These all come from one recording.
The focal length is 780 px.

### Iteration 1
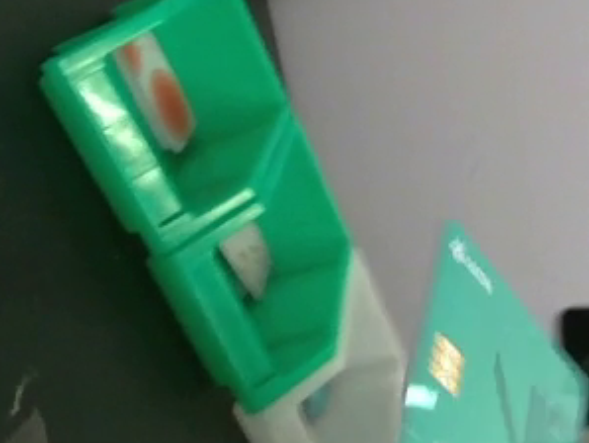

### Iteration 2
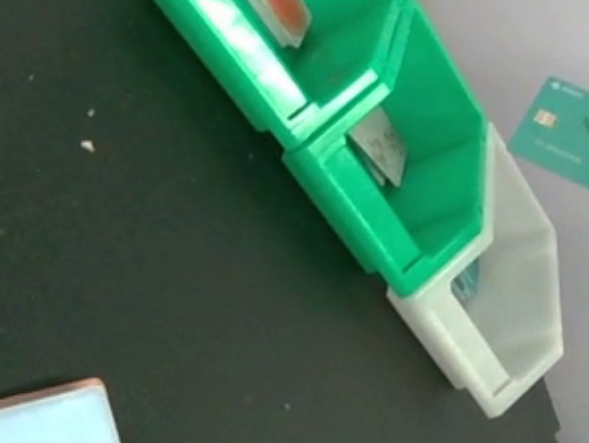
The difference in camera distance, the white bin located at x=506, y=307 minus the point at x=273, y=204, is 144 millimetres.
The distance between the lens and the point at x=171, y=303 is 348 millimetres.
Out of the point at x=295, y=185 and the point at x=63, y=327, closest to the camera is the point at x=63, y=327.
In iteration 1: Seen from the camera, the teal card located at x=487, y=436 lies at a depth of 150 millimetres.
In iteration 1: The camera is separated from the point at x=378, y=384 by 630 millimetres.
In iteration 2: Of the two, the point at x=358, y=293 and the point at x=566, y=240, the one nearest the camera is the point at x=358, y=293.
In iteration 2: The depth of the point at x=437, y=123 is 586 millimetres.
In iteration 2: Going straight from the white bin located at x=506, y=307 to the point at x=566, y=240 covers 222 millimetres.
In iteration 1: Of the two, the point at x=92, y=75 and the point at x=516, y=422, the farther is the point at x=92, y=75.
